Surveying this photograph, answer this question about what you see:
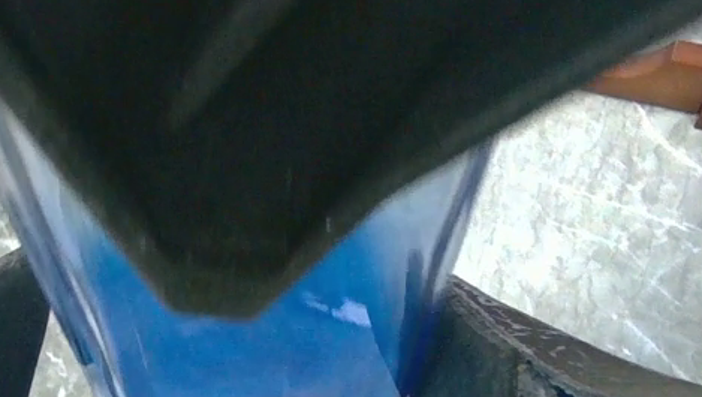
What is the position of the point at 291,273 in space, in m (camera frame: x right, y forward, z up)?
(-0.007, 0.070, -0.008)

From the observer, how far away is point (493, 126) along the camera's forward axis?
0.054 meters

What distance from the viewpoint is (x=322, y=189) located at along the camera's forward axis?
6.1cm

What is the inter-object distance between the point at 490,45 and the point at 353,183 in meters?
0.018

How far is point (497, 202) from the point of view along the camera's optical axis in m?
0.370

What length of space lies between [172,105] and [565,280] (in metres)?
0.322

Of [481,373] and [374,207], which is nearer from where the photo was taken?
[374,207]

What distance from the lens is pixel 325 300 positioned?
9.4 centimetres

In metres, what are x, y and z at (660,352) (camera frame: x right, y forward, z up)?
(0.140, 0.324, -0.071)

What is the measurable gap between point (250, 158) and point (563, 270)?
0.316 metres

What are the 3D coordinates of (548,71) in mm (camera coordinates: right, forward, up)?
(14, 49, 9)

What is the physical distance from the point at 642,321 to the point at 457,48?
0.315m

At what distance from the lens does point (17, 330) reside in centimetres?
12.1

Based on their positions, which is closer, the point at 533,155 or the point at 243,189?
the point at 243,189

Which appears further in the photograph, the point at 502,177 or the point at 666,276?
the point at 502,177

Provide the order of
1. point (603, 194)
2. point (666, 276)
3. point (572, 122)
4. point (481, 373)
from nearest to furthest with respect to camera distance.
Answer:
point (481, 373) → point (666, 276) → point (603, 194) → point (572, 122)

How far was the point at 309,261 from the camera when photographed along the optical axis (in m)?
0.069

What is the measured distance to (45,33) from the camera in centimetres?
4.1

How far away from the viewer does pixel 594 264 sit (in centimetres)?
34.8

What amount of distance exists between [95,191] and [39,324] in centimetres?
10.0

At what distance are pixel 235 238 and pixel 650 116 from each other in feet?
1.219

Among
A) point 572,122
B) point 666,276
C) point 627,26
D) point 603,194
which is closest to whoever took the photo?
point 627,26

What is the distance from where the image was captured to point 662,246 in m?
0.349
